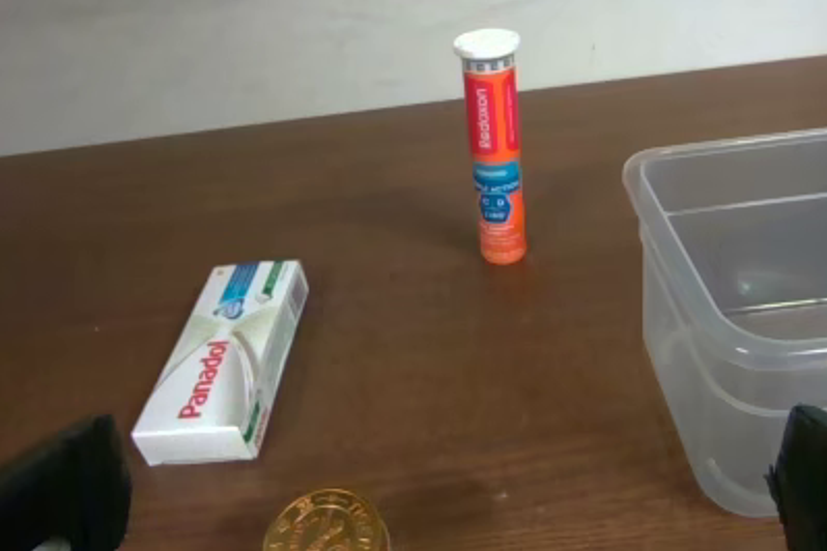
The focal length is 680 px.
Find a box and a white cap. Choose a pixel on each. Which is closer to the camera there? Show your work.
Box: pixel (204, 415), depth ≈ 29.5 cm
White cap: pixel (490, 42), depth ≈ 34.2 cm
Compare the depths: 29.5 < 34.2
Closer: box
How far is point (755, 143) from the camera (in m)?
0.302
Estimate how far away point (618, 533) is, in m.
0.258
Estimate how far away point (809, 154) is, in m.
0.307
